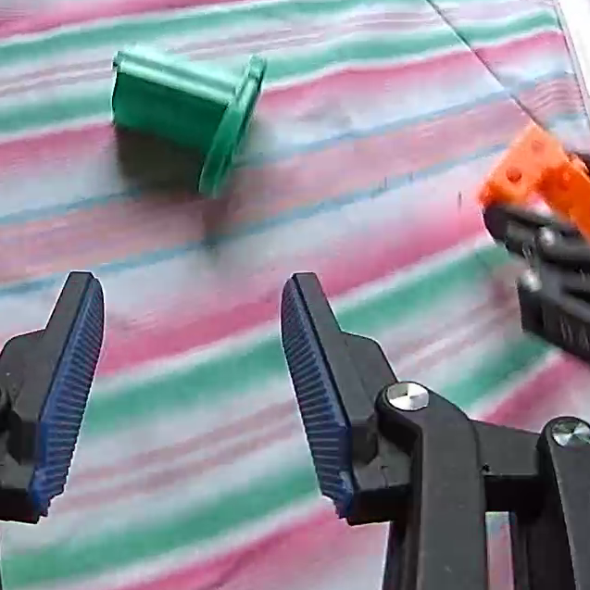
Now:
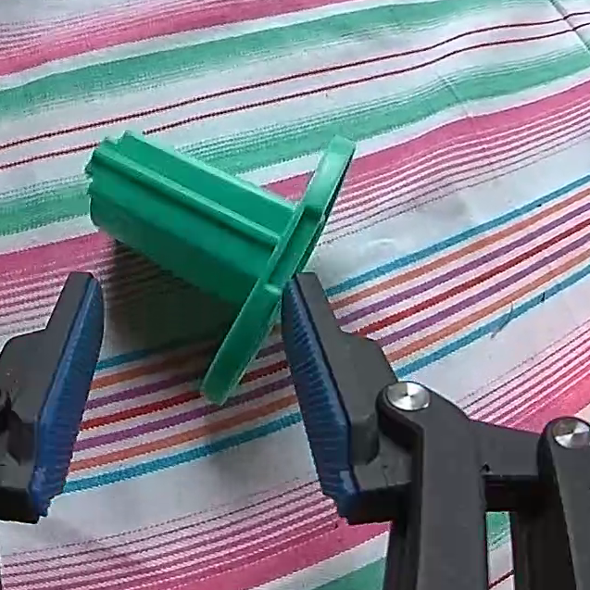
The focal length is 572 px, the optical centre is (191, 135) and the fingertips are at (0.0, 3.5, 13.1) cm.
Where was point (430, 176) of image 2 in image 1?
[325, 101]
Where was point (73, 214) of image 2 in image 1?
[87, 115]
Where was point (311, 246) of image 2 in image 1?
[252, 102]
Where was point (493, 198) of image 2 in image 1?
[372, 116]
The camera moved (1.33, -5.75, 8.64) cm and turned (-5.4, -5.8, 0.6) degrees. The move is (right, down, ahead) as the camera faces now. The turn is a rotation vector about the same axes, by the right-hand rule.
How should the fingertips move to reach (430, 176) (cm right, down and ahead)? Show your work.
In image 1: (325, 101)
Lens distortion: noticeable, but triangulation still works here
Corrected for the turn = (325, 101) rotated by (5.4, 5.8, -0.6) degrees = (389, 43)
Parallax in y = 43 - 176 = -133 px
Pixels from centre = 43 - 135 = -92 px
Depth = (focal length * move down - pixels from centre * move ahead) / parallax = (572 * (-5.75) - (-92) * 8.64) / (-133) = (-3289 - (-794.88)) / (-133) = -2494.12 / (-133) = 18.8 cm
Right of the camera ~ 8.4 cm
Down from the camera ~ 1.4 cm
Offset = (right, down, depth) - fingertips = (8.4, 1.4, 18.8) - (0.0, 3.5, 13.1) = (8.4, -2.1, 5.7) cm
Between the fingers? no
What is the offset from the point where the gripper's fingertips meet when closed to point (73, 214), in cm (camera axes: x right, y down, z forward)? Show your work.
In image 1: (87, 115)
Lens distortion: small
Corrected for the turn = (87, 115) rotated by (5.4, 5.8, -0.6) degrees = (145, 62)
Parallax in y = 62 - 214 = -152 px
Pixels from centre = 62 - 135 = -73 px
Depth = (focal length * move down - pixels from centre * move ahead) / parallax = (572 * (-5.75) - (-73) * 8.64) / (-152) = (-3289 - (-630.72)) / (-152) = -2658.28 / (-152) = 17.5 cm
Right of the camera = (x - centre x) * depth / focal length = (73 - 191) * 17.5 / 572 = -3.6 cm
Down from the camera = (y - centre y) * depth / focal length = (214 - 135) * 17.5 / 572 = 2.4 cm
Offset = (right, down, depth) - fingertips = (-3.6, 2.4, 17.5) - (0.0, 3.5, 13.1) = (-3.6, -1.1, 4.4) cm
Between the fingers? no
